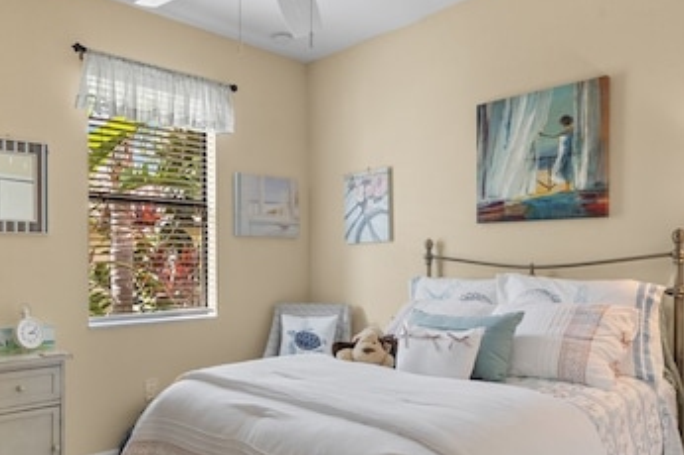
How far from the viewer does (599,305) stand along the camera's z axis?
8.54 feet

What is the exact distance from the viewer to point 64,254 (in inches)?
127

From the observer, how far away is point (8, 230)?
9.79 ft

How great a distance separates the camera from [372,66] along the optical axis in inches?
167

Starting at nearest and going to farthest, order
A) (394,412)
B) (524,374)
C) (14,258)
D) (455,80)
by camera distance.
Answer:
(394,412) → (524,374) → (14,258) → (455,80)

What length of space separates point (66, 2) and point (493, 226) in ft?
9.28

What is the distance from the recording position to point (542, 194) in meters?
3.26

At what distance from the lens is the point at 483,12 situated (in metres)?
3.61

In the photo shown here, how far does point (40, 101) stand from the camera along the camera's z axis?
318cm

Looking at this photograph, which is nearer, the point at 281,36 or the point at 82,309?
the point at 82,309

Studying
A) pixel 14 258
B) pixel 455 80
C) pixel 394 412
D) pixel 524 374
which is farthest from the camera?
pixel 455 80

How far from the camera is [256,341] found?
4.20 metres

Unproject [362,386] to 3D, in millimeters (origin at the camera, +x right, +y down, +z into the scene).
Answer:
(71, 588, 2047)

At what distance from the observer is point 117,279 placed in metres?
3.57

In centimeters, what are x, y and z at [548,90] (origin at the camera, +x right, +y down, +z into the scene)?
(111, -73, 327)

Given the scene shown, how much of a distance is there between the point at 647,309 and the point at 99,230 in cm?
303

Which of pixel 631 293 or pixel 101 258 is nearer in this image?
pixel 631 293

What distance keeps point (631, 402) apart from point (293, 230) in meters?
2.76

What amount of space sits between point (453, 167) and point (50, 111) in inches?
96.5

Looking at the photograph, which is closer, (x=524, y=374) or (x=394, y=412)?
(x=394, y=412)

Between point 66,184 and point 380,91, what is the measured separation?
7.26 feet

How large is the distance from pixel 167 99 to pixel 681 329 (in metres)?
3.17

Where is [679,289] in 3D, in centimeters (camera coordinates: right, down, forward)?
(154, 30, 273)
